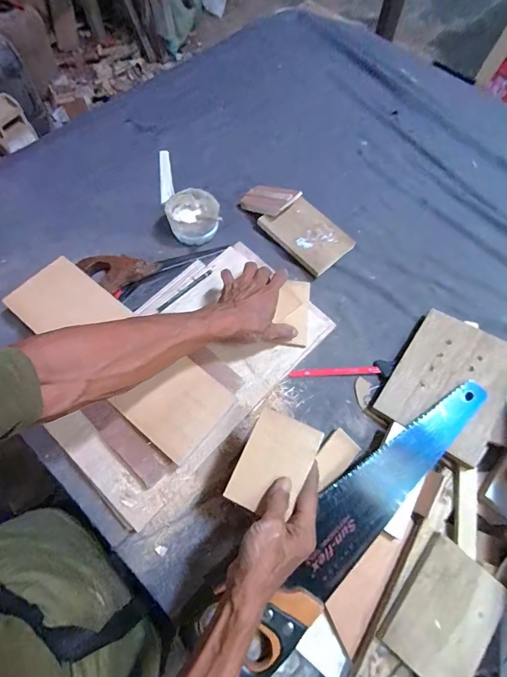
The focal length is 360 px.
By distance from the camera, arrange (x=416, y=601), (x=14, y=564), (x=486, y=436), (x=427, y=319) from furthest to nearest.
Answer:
(x=427, y=319) > (x=486, y=436) > (x=416, y=601) > (x=14, y=564)

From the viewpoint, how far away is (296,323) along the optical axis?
57.5cm

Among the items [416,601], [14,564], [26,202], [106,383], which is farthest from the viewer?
[26,202]

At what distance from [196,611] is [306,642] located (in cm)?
14.3

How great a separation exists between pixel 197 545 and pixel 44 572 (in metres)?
0.180

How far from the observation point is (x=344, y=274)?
2.137 feet

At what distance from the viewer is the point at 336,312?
626mm

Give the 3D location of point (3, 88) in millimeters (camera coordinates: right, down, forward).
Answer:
(-1216, -1216, 1740)

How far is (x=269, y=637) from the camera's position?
1.366 ft

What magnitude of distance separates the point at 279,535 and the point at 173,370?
0.841 feet

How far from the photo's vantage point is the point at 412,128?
0.833 meters

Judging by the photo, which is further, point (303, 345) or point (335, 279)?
point (335, 279)

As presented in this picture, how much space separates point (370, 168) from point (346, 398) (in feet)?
1.747

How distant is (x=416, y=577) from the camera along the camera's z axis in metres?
0.431

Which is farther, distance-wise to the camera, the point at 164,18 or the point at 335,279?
the point at 164,18

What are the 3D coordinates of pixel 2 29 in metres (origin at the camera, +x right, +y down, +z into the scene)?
(-1.248, -1.536, 1.781)

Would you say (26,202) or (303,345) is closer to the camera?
(303,345)

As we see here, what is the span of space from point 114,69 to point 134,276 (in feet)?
7.769

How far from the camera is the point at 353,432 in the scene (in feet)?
1.783

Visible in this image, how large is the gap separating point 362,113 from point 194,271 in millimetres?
616

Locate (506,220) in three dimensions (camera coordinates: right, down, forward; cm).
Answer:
(52.3, -24.5, 74.1)

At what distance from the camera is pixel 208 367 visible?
1.738ft

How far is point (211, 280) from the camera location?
0.606m
